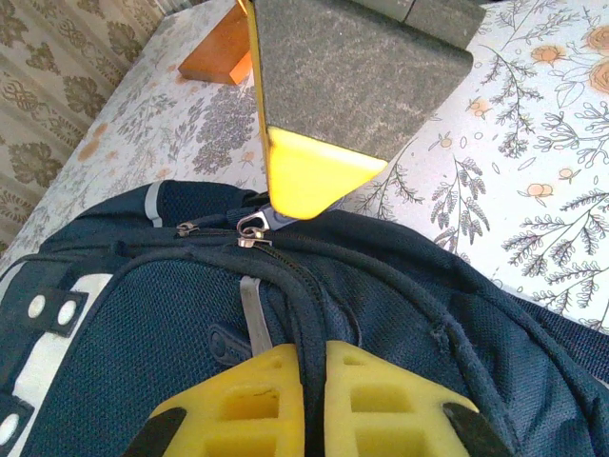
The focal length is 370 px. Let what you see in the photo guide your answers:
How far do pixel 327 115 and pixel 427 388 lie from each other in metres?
0.07

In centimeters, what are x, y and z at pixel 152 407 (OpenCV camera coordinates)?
(-5.7, 6.5, 13.5)

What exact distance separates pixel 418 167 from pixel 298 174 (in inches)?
7.60

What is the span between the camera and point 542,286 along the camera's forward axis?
0.663 ft

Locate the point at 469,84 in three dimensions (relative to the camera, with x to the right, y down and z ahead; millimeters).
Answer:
(132, -118, 300)

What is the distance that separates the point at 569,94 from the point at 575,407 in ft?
0.72

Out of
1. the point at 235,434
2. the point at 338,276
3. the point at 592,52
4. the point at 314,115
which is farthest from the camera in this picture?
the point at 592,52

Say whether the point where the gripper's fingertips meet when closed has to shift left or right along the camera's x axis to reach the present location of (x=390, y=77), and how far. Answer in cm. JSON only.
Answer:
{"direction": "right", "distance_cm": 1.9}

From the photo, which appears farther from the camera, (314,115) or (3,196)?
(3,196)

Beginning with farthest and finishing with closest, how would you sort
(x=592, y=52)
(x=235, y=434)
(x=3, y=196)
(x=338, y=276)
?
(x=3, y=196), (x=592, y=52), (x=338, y=276), (x=235, y=434)

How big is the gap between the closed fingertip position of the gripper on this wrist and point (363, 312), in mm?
51

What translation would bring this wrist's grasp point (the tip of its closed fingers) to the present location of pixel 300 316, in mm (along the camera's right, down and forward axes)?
(-4, -12, 2)

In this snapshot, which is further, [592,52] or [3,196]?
[3,196]

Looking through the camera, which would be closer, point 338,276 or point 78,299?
point 338,276

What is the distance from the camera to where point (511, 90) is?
10.97 inches

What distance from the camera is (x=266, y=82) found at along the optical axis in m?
0.09

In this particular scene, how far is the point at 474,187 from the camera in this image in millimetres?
250

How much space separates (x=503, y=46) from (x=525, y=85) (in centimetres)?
5.4

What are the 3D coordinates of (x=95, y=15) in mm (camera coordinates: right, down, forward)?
(-357, -359, 617)

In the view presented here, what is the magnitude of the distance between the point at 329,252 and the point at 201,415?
10.8cm

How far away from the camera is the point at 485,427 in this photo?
5.7 cm

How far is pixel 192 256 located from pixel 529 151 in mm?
226

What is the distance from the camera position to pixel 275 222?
7.19 inches

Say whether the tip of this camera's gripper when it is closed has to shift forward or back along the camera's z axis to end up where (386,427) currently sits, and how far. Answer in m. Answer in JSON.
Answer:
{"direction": "back", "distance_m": 0.035}

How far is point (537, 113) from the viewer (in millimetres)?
259

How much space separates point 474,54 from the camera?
0.32 meters

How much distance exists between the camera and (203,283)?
0.15 metres
